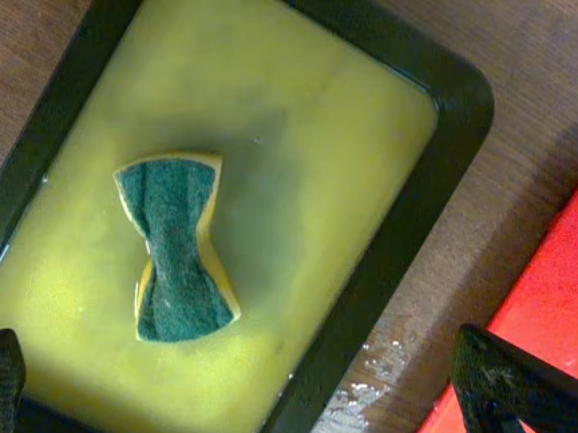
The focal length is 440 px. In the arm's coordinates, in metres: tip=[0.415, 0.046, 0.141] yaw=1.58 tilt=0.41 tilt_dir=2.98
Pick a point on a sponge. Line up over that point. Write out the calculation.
Sponge: at (187, 305)
Going straight down, the gripper lands at: (220, 245)
Error right in the picture ≈ -0.016 m
Error up in the picture ≈ -0.026 m
Picture right, in the arm's axes = (cos(yaw), sin(yaw)) = (cos(1.58), sin(1.58)) = (-0.009, 1.000)
Picture up, in the arm's axes = (-sin(yaw), cos(yaw)) = (-1.000, -0.009)
Move = error right × picture right + error up × picture up = -0.016 × (-0.009, 1.000) + (-0.026) × (-1.000, -0.009) = (0.026, -0.016) m
Target = tip + move = (0.415, 0.046) + (0.026, -0.016) = (0.441, 0.030) m
Length of the move = √(0.026² + (-0.016)²) = 0.031 m
Lined up before moving (within 0.02 m)? 0.031 ≥ 0.02, so no
